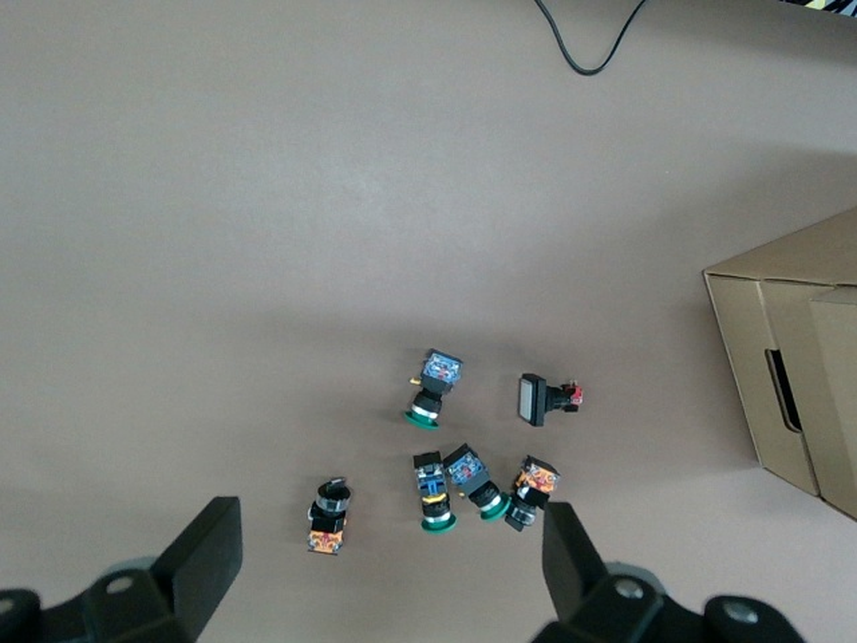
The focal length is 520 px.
the cardboard box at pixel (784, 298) axial distance ahead of gripper - 0.286 metres
the cardboard box L/R of the gripper - right
